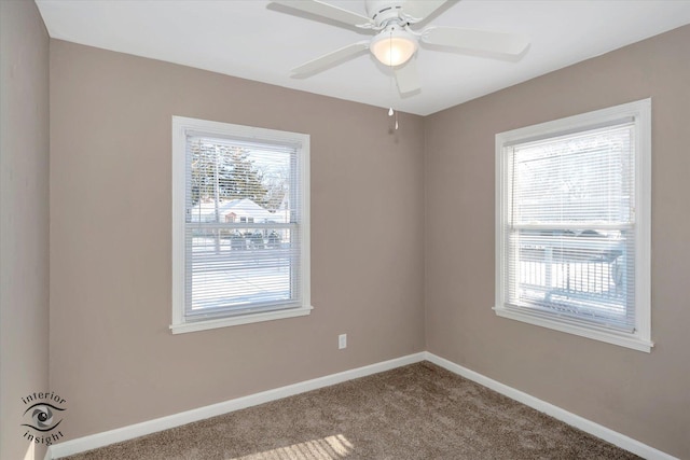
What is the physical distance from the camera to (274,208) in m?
3.07

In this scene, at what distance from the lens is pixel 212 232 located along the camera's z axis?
2.80 meters

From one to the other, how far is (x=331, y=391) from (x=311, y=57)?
2657 millimetres

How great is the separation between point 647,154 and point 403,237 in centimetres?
204

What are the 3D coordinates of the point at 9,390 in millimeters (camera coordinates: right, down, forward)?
(-1390, 665, 1545)

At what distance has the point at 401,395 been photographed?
3121 mm

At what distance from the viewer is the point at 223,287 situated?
285 cm

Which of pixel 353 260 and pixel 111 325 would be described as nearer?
pixel 111 325

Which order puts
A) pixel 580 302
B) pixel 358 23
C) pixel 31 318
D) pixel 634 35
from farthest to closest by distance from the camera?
pixel 580 302 > pixel 634 35 > pixel 31 318 > pixel 358 23

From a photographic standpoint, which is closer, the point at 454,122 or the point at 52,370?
the point at 52,370

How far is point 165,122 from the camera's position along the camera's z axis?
8.56 ft

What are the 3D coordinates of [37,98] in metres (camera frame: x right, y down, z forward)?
(-1.64, -0.70, 1.99)

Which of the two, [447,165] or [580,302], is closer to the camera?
[580,302]

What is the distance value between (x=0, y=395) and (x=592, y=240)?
10.8 feet

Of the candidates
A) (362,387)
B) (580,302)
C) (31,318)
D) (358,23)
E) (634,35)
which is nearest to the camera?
(358,23)

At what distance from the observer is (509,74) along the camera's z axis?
2.85 meters

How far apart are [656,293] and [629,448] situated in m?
1.00

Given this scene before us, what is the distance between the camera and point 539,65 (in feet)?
8.75

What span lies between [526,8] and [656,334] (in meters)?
2.04

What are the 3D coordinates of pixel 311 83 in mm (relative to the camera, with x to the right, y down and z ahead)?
(-276, -1192, 3035)

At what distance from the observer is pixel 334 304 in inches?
133

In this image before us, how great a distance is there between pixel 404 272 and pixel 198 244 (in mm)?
2014

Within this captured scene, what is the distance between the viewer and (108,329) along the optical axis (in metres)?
2.44
